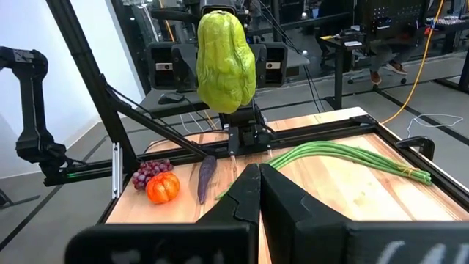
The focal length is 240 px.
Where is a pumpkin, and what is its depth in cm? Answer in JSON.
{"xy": [163, 185], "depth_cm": 56.1}
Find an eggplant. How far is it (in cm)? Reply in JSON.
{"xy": [207, 169], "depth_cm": 64.3}
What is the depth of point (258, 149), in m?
0.69
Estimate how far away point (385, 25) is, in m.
2.06
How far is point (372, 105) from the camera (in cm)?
280.3
